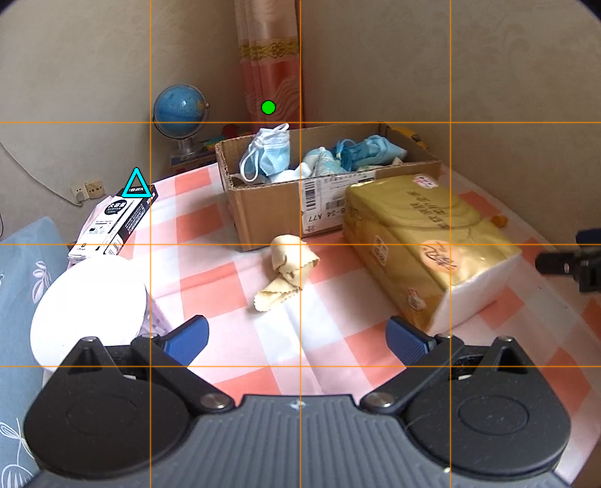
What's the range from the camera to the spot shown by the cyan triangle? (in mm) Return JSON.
{"result_mm": 1102}

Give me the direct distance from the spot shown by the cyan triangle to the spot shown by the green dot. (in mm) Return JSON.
{"result_mm": 736}

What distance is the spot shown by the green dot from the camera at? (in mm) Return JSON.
{"result_mm": 769}

